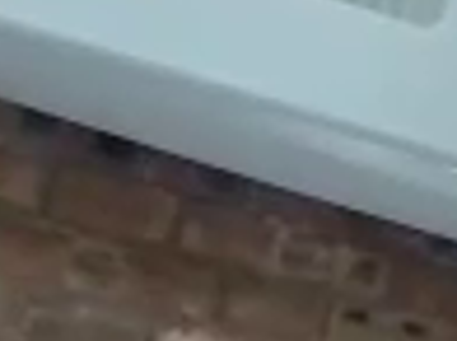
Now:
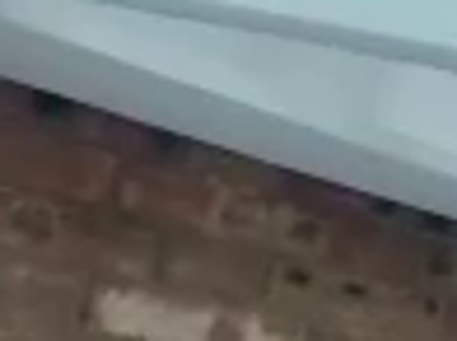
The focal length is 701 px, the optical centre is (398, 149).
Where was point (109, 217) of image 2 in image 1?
[170, 257]
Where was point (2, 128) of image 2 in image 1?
[65, 169]
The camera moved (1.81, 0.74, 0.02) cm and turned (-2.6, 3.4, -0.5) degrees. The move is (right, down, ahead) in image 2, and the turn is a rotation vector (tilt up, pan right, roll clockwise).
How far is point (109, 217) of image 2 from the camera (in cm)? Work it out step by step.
Match in image 1: (170, 257)
Lens distortion: too large to triangulate
Estimated depth ≈ 63.2 cm
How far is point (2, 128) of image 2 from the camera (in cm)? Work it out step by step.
Match in image 1: (65, 169)
Lens distortion: too large to triangulate
Estimated depth ≈ 57.4 cm
